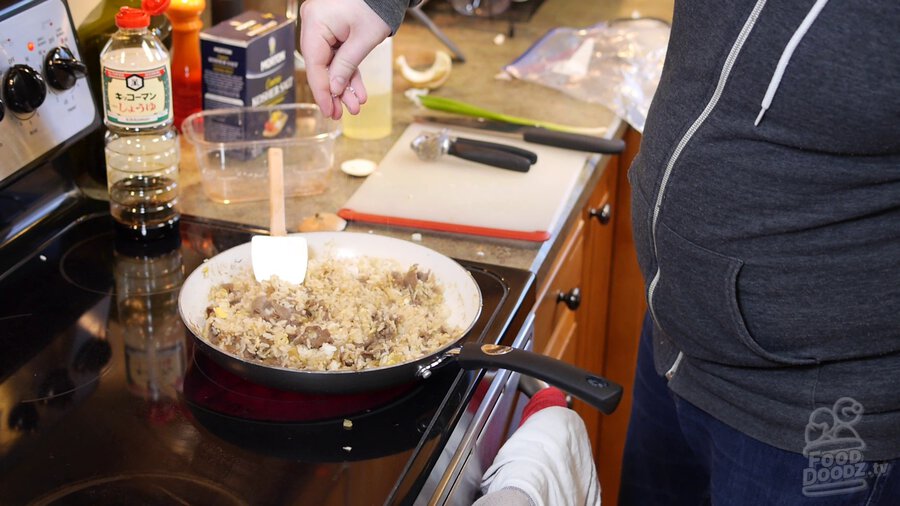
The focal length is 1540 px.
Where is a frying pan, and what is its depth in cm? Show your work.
Position in the image: (394, 373)
Edges: (181, 289), (619, 388)
Apparent size = √((619 − 181)² + (388 − 289)²) = 449 px
Real size ≈ 42.8 cm
Distance = focal length × real size ÷ apparent size = 1540 × 42.8 ÷ 449 = 146.8 cm
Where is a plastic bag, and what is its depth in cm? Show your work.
Position in the image: (600, 64)
Edges: (506, 66), (662, 64)
Apparent size = √((662 − 506)² + (66 − 64)²) = 156 px
Real size ≈ 23.5 cm
Distance = focal length × real size ÷ apparent size = 1540 × 23.5 ÷ 156 = 232.0 cm
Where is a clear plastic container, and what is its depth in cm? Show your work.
Position in the image: (251, 142)
Edges: (195, 152), (333, 146)
Apparent size = √((333 − 195)² + (152 − 146)²) = 138 px
Real size ≈ 16.9 cm
Distance = focal length × real size ÷ apparent size = 1540 × 16.9 ÷ 138 = 188.6 cm
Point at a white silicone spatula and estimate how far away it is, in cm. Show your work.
Position in the image: (278, 240)
Edges: (273, 148), (281, 279)
Apparent size = √((281 − 273)² + (279 − 148)²) = 131 px
Real size ≈ 13.8 cm
Distance = focal length × real size ÷ apparent size = 1540 × 13.8 ÷ 131 = 162.2 cm
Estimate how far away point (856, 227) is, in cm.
145.0
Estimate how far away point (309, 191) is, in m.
1.869
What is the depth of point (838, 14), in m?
1.379
